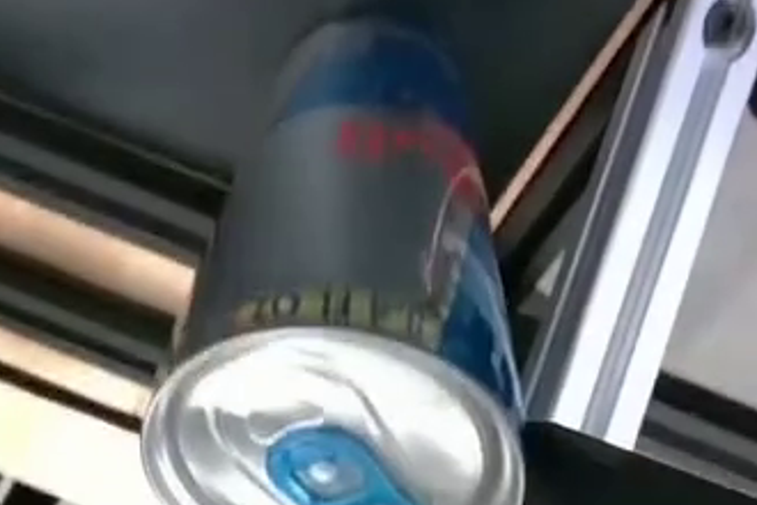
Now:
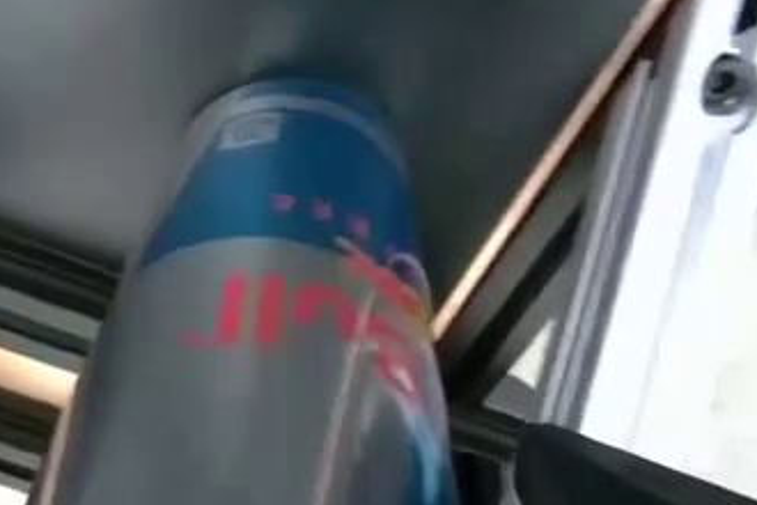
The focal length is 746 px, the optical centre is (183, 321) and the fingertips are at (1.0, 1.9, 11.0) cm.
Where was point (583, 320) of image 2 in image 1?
[595, 227]
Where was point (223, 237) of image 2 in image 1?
[334, 104]
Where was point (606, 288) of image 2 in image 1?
[618, 193]
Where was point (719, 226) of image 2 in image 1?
[712, 137]
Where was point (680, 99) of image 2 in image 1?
[688, 36]
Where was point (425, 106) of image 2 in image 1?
[479, 42]
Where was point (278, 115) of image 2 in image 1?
[363, 40]
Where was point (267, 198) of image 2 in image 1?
[365, 82]
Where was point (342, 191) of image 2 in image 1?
[419, 85]
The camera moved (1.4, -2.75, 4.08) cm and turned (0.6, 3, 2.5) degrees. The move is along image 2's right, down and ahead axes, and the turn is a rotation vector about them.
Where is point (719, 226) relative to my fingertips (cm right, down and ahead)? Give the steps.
Match in image 1: (712, 137)
Lens distortion: small
With the camera's turn undone = (712, 137) rotated by (-0.6, -3, -2.5) degrees = (646, 130)
Disparity in y = 130 - 226 = -96 px
Pixels from centre = 130 - 321 = -191 px
Depth = (focal length * move down - pixels from centre * move ahead) / disparity = (746 * (-2.75) - (-191) * 4.08) / (-96) = (-2051.5 - (-779.28)) / (-96) = -1272.22 / (-96) = 13.3 cm
Right of the camera = (x - centre x) * depth / focal length = (719 - 183) * 13.3 / 746 = 9.6 cm
Down from the camera = (y - centre y) * depth / focal length = (226 - 321) * 13.3 / 746 = -1.7 cm
From the fingertips = (right, down, depth) - fingertips = (9.6, -1.7, 13.3) - (1.0, 1.9, 11.0) = (8.6, -3.6, 2.3) cm
Is that point where the fingertips would close? no
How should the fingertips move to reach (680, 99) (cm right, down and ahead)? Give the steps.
Match in image 1: (688, 36)
Lens distortion: small
With the camera's turn undone = (688, 36) rotated by (-0.6, -3, -2.5) degrees = (619, 34)
Disparity in y = 34 - 99 = -65 px
Pixels from centre = 34 - 321 = -287 px
Depth = (focal length * move down - pixels from centre * move ahead) / disparity = (746 * (-2.75) - (-287) * 4.08) / (-65) = (-2051.5 - (-1170.96)) / (-65) = -880.54 / (-65) = 13.5 cm
Right of the camera = (x - centre x) * depth / focal length = (680 - 183) * 13.5 / 746 = 9.0 cm
Down from the camera = (y - centre y) * depth / focal length = (99 - 321) * 13.5 / 746 = -4.0 cm
From the fingertips = (right, down, depth) - fingertips = (9.0, -4.0, 13.5) - (1.0, 1.9, 11.0) = (8.0, -5.9, 2.5) cm
Is that point where the fingertips would close? no
